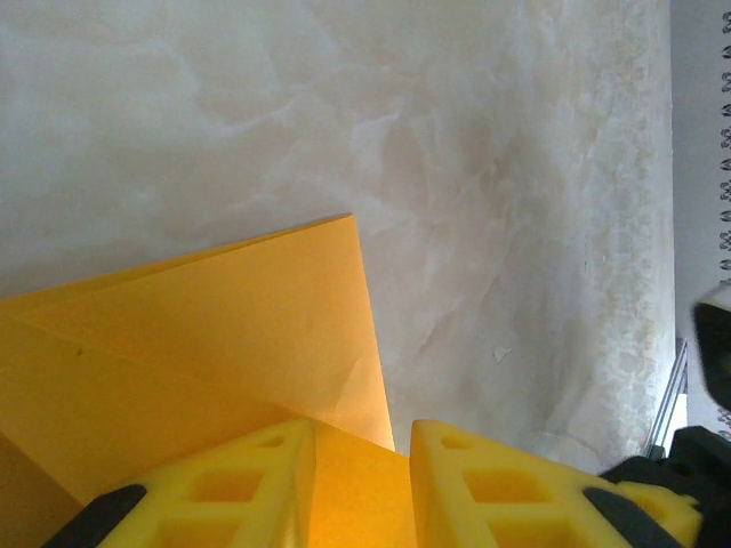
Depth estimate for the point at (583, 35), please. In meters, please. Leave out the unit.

0.245

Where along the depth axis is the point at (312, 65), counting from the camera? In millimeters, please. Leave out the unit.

101

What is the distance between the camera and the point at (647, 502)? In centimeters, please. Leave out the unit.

13.4

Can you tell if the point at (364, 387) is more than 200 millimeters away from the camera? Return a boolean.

False

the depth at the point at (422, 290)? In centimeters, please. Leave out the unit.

13.5

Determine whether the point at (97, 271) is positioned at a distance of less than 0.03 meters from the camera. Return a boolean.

False

